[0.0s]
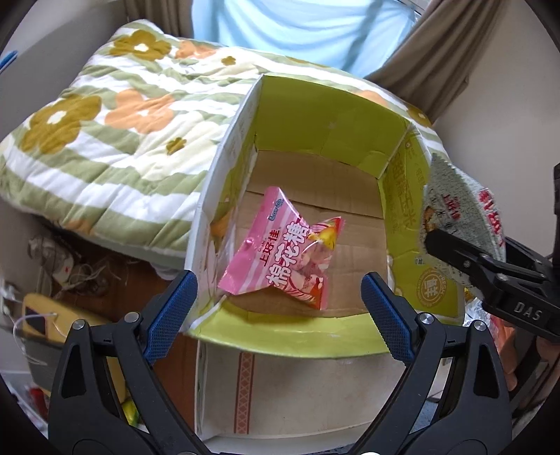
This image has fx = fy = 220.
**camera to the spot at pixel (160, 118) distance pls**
563 mm

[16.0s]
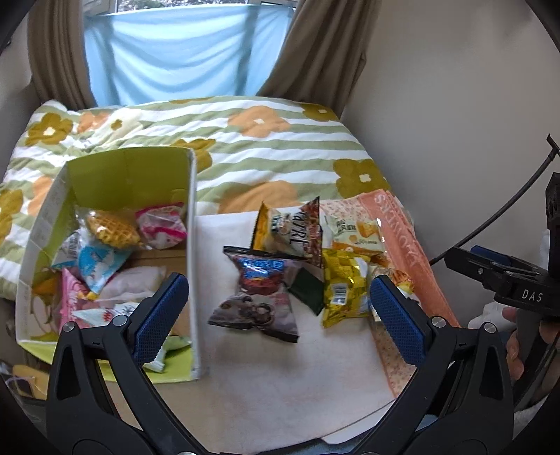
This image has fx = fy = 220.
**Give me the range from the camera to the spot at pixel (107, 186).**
284 mm

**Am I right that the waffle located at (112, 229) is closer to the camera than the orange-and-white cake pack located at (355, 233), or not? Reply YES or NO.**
YES

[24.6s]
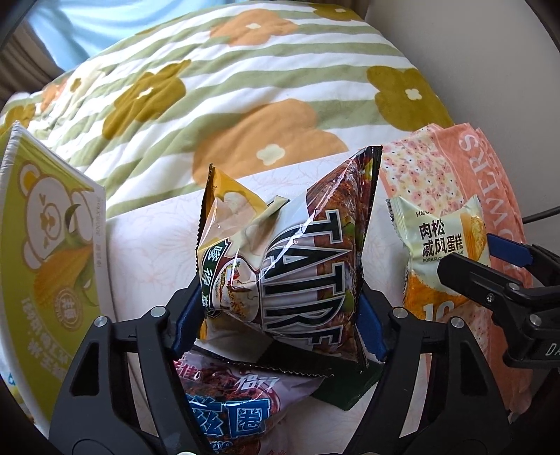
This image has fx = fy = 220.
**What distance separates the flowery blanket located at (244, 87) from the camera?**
408 mm

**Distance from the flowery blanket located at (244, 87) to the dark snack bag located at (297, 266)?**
447 mm

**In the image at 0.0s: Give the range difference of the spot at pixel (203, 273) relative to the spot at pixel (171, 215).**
-277 mm

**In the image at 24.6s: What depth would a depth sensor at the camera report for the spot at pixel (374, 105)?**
421 mm

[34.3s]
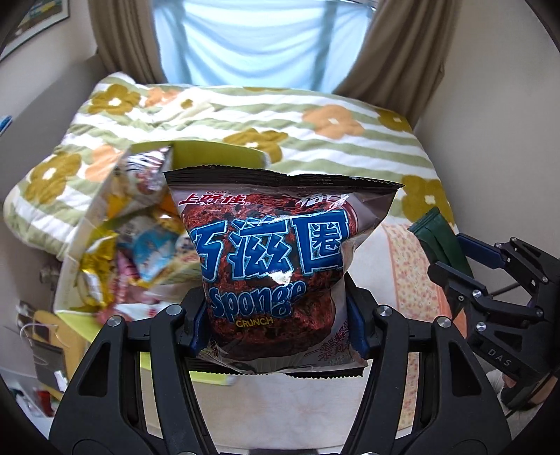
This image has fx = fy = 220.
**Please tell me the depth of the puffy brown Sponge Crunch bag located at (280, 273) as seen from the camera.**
66 mm

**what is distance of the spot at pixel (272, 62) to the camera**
1127 mm

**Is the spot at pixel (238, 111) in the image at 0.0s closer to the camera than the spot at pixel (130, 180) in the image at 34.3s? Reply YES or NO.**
YES

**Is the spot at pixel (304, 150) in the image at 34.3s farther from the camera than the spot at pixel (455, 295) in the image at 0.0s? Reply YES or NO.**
YES

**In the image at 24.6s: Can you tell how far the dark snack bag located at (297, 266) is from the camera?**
80 mm

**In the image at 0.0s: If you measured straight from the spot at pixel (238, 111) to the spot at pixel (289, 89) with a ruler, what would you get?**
111 mm

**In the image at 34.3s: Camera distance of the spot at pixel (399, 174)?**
745 mm

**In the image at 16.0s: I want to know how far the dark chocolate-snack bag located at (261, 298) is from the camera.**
237 mm

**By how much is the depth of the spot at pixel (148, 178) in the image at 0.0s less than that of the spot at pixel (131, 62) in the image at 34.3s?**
406 mm

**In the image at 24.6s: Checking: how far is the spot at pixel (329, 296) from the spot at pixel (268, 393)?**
59 mm

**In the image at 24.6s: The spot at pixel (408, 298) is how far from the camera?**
114 mm

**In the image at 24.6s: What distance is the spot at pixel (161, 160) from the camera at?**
337 mm

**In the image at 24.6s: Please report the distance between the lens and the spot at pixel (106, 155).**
373 mm

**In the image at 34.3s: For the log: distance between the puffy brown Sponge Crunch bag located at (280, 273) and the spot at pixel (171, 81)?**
1647 mm

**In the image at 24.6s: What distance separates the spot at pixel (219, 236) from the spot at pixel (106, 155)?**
491 mm

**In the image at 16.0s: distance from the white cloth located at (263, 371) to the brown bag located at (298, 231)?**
208 mm

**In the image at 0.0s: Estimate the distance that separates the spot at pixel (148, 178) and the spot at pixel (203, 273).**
428 mm

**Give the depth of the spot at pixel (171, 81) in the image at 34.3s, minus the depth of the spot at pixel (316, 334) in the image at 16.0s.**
896 mm

